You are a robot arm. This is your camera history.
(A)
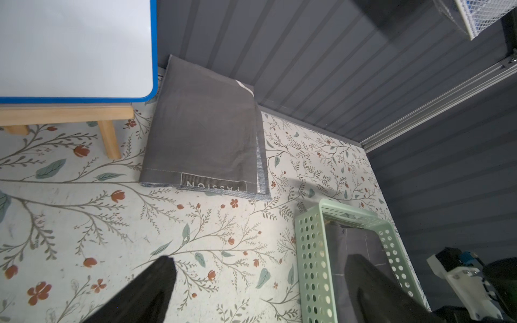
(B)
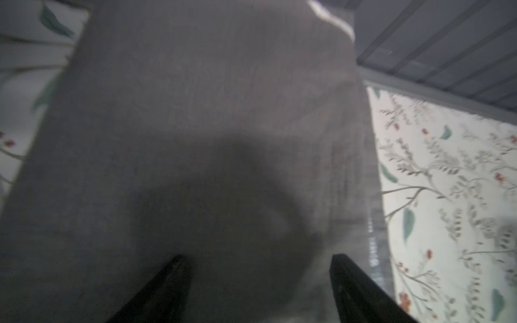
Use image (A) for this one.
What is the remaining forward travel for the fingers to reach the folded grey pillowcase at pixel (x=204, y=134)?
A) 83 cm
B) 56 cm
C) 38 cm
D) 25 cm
D

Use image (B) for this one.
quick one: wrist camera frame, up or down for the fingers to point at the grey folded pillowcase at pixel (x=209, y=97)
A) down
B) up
B

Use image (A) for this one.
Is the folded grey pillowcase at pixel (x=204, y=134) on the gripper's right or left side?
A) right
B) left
B

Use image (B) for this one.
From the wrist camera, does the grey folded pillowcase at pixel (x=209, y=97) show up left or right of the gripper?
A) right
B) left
B

